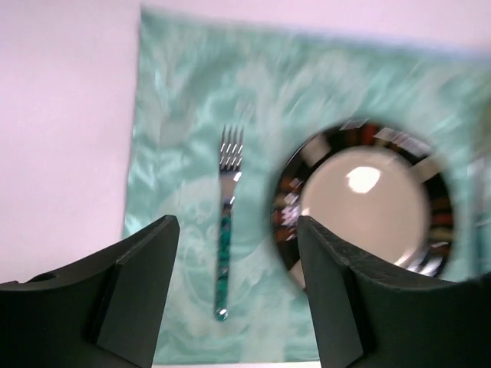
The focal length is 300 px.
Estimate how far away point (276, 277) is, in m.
0.34
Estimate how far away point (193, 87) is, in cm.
34.4
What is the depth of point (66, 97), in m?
0.33
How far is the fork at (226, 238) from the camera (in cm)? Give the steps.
Physical span: about 21.6 cm
Edges: (223, 320), (232, 127)
Span in the image = sqrt((232 - 223)^2 + (320 - 127)^2) = 193 px
Distance = focal length * physical span / span in the image = 300 * 21.6 / 193 = 33.6 cm
